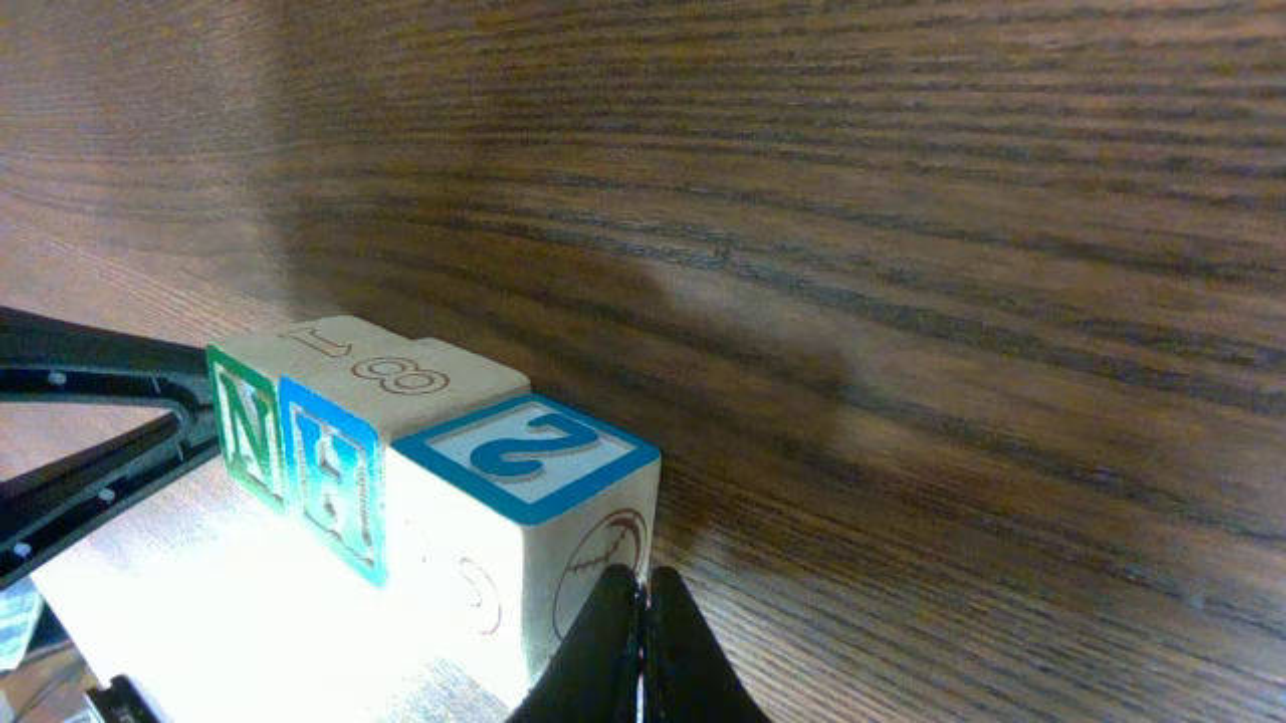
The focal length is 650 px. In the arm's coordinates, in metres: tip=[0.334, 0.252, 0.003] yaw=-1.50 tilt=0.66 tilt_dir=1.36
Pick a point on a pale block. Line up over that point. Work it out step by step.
Pale block: at (525, 480)
Going straight down, the gripper lands at: (681, 562)
Gap right in the picture ~ -0.011 m
Gap up in the picture ~ 0.020 m
Picture right, in the arm's axes = (cos(yaw), sin(yaw)) = (cos(-1.50), sin(-1.50)) = (0.071, -0.997)
Picture up, in the arm's axes = (-sin(yaw), cos(yaw)) = (0.997, 0.071)
Move = gap right * picture right + gap up * picture up = -0.011 * (0.071, -0.997) + 0.020 * (0.997, 0.071) = (0.019, 0.012) m
Target = tip + move = (0.334, 0.252) + (0.019, 0.012) = (0.353, 0.264) m
Distance to move = sqrt(0.019**2 + 0.012**2) = 0.022 m
Already lined up (within 0.02 m)? 0.022 >= 0.02, so no
